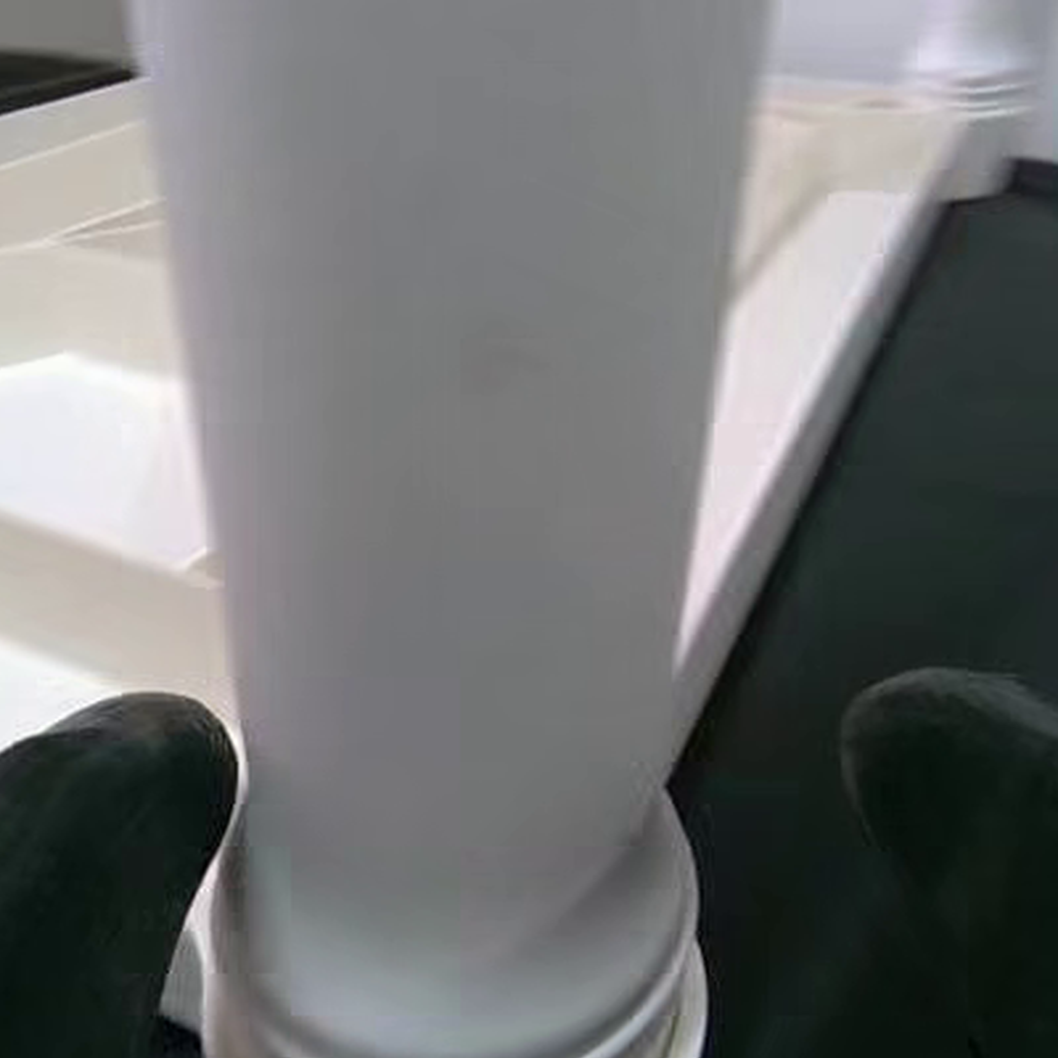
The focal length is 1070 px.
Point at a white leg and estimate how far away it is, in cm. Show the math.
Pixel: (979, 54)
Edge pixels: (908, 77), (1034, 105)
Apparent size = sqrt((1034 - 908)^2 + (105 - 77)^2) = 129 px
Physical size ≈ 5.2 cm
Depth = focal length * physical size / apparent size = 1070 * 5.2 / 129 = 43.1 cm
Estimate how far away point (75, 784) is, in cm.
7.1
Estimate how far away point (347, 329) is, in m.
0.060
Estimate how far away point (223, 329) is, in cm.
6.6
